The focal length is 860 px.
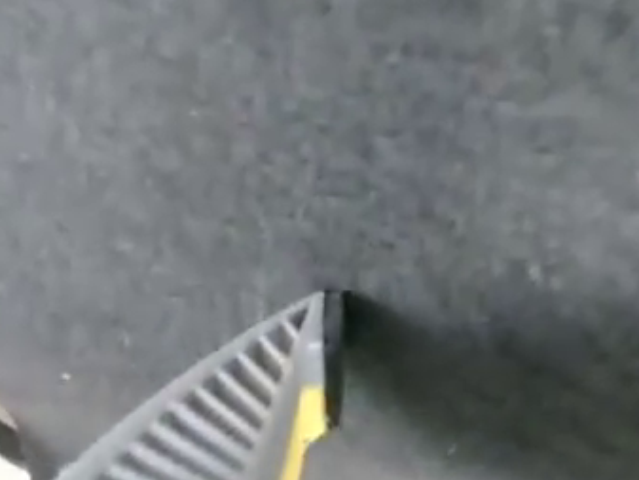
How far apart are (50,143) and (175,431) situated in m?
0.085

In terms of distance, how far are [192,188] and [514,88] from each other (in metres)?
0.067

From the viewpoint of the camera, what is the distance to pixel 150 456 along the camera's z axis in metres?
0.100

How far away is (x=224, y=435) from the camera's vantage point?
0.105 metres

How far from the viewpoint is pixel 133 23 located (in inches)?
5.57

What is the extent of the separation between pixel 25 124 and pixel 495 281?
95mm

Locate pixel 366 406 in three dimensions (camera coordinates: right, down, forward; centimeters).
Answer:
(1.0, 3.4, 17.6)

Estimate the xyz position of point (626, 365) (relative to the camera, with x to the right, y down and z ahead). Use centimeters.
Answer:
(4.9, 2.0, 13.7)

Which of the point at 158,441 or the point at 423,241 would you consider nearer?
the point at 158,441

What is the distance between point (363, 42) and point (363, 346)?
6.3 cm

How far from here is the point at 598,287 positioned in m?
0.130

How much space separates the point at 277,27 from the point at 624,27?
0.051m

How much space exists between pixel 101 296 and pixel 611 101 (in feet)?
0.403

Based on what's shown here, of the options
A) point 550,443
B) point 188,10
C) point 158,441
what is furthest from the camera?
point 550,443

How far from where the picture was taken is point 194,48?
0.139m

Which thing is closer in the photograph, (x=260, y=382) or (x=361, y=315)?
(x=260, y=382)

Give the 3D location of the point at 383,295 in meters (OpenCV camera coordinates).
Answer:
(0.011, 0.010, 0.153)

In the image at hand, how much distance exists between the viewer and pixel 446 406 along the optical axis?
16.5 centimetres

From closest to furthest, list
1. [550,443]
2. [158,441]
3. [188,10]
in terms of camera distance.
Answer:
1. [158,441]
2. [188,10]
3. [550,443]

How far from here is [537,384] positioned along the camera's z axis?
14.9 cm

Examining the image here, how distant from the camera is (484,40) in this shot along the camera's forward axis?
11.4cm

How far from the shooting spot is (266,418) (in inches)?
4.27

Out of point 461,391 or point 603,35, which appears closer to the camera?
point 603,35
